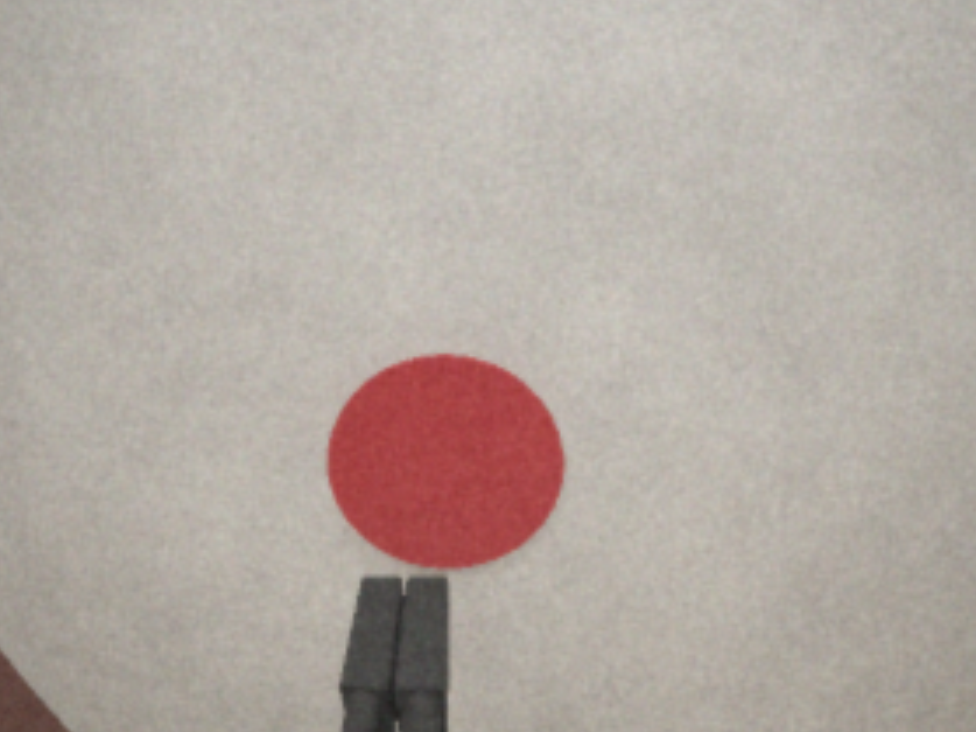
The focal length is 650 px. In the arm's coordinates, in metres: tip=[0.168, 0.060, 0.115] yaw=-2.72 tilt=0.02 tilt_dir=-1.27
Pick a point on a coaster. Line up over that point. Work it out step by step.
Coaster: at (446, 460)
Where the gripper would land: (425, 448)
Error right in the picture ≈ 0.007 m
Error up in the picture ≈ -0.006 m
Picture right, in the arm's axes = (cos(yaw), sin(yaw)) = (cos(-2.72), sin(-2.72)) = (-0.912, -0.409)
Picture up, in the arm's axes = (-sin(yaw), cos(yaw)) = (0.409, -0.912)
Move = error right × picture right + error up × picture up = 0.007 × (-0.912, -0.409) + (-0.006) × (0.409, -0.912) = (-0.009, 0.003) m
Target = tip + move = (0.168, 0.060) + (-0.009, 0.003) = (0.159, 0.063) m
Distance to move = √((-0.009)² + 0.003²) = 0.009 m
Lined up before moving (within 0.02 m)? 0.009 < 0.02, so yes
